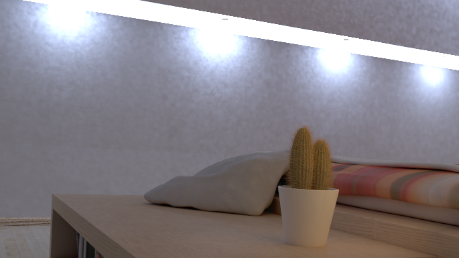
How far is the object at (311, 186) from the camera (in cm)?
139.9
